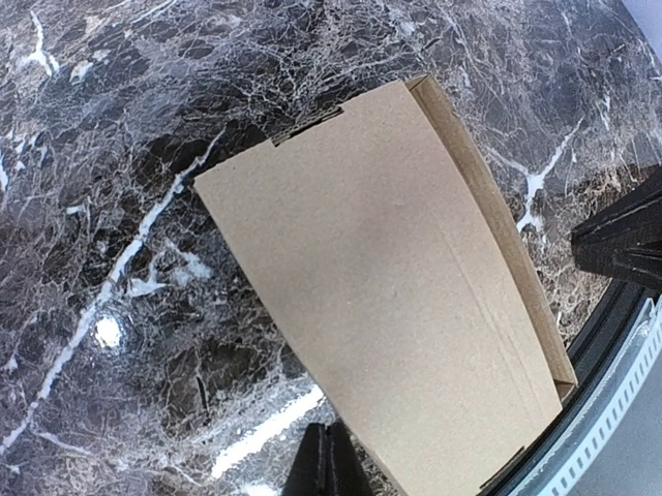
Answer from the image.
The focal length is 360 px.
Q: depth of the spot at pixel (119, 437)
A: Approx. 5.8 in
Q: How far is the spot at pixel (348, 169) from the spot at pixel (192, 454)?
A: Approx. 6.2 in
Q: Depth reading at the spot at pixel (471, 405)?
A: Approx. 5.1 in
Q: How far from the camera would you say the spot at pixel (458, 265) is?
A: Approx. 5.2 in
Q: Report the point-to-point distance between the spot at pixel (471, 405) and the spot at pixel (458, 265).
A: Approx. 2.3 in
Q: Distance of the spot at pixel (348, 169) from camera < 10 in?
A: Yes
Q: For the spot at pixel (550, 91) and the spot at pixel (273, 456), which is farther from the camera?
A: The spot at pixel (550, 91)
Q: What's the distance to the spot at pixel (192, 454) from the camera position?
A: Approx. 6.1 in
